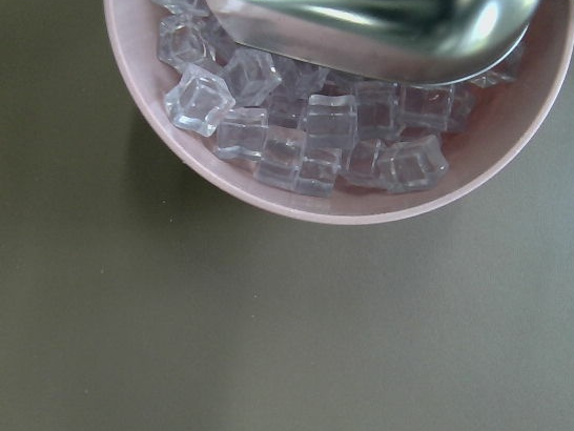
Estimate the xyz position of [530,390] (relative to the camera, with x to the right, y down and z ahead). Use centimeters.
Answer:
(14.7, 10.6, 29.6)

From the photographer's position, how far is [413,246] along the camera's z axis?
297 mm

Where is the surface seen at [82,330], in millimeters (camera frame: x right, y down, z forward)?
(-119, 67, 285)

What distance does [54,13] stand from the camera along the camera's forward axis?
0.955 ft

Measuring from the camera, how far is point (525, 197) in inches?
11.86

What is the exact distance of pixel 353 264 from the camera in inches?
11.59

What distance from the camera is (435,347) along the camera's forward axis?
295 millimetres

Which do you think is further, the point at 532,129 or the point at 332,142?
the point at 332,142

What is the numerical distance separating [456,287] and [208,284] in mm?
150

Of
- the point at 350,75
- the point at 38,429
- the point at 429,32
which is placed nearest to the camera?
the point at 429,32

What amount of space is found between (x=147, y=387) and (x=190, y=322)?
45 millimetres

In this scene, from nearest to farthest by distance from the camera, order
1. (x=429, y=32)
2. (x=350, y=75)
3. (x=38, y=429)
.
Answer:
(x=429, y=32)
(x=350, y=75)
(x=38, y=429)

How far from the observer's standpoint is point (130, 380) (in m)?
0.285

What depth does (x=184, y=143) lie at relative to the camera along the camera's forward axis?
0.672 ft

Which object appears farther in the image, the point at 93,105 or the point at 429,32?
the point at 93,105

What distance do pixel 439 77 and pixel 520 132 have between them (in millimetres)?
42

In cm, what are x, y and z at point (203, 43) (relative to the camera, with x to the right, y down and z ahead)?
(-4.1, -8.5, 23.9)

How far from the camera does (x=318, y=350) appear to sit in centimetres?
29.1

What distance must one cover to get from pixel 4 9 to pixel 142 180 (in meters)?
0.133

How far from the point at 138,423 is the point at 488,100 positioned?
0.263 meters

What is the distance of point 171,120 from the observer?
0.211 m

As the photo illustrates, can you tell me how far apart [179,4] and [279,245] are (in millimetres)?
142

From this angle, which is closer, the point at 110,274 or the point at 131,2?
the point at 131,2
